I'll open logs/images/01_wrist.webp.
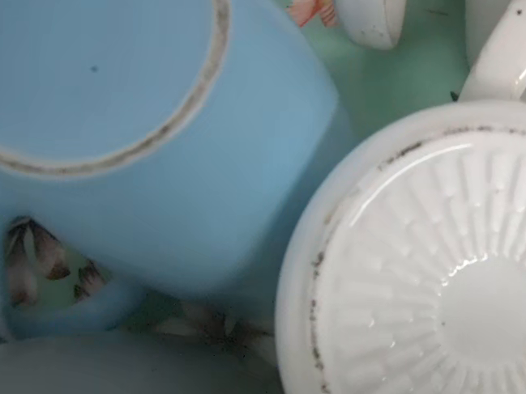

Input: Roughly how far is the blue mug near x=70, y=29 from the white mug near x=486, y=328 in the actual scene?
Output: 94 mm
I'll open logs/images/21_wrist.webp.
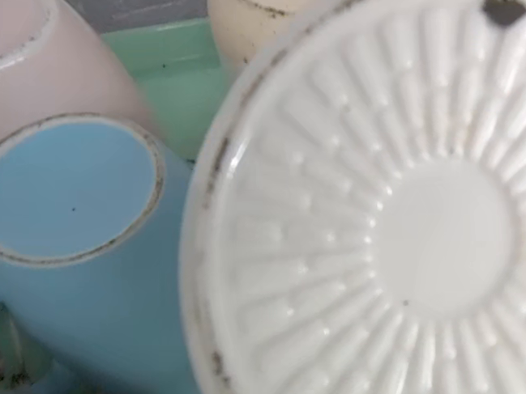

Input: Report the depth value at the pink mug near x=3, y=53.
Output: 247 mm
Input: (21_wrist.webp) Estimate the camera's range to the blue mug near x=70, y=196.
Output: 204 mm
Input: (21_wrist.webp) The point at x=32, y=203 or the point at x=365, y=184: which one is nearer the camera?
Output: the point at x=365, y=184
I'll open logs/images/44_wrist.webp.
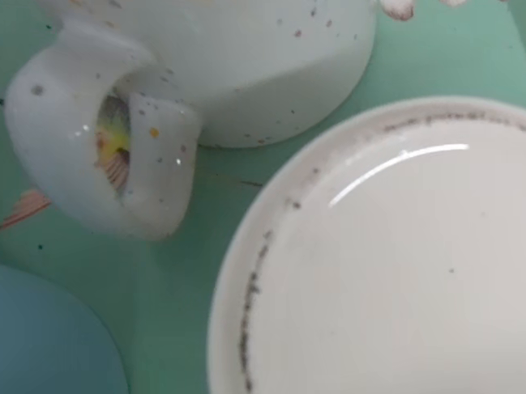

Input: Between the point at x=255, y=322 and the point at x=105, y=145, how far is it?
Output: 71 mm
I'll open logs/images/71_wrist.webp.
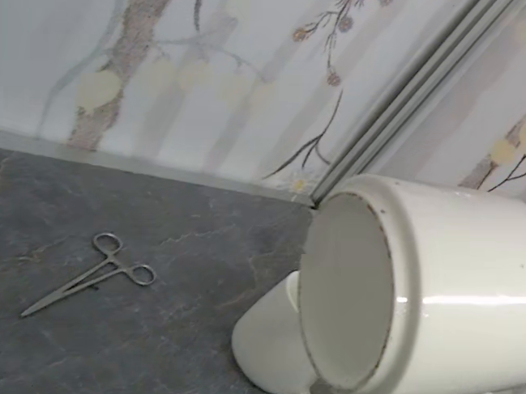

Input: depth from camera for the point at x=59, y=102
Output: 651 mm
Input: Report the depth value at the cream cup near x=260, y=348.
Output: 529 mm
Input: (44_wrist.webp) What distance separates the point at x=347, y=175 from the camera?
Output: 86 mm
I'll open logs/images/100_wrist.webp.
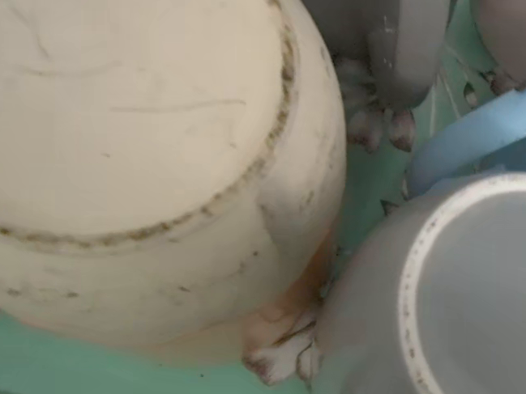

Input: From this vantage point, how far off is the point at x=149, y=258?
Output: 107 mm
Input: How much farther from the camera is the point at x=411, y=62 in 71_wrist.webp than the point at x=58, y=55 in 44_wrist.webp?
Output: 706 mm
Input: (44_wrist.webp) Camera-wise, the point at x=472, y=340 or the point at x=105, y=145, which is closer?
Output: the point at x=472, y=340
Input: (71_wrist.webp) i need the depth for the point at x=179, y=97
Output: 710 mm
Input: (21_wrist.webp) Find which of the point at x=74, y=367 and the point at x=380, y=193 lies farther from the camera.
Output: the point at x=74, y=367
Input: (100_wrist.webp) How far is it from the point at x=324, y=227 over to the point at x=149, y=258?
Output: 39 mm
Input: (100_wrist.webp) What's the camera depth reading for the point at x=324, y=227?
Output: 129 mm
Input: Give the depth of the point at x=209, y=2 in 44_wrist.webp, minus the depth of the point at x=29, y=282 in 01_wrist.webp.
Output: -106 mm
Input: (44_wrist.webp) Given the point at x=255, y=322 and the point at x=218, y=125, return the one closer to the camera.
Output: the point at x=255, y=322
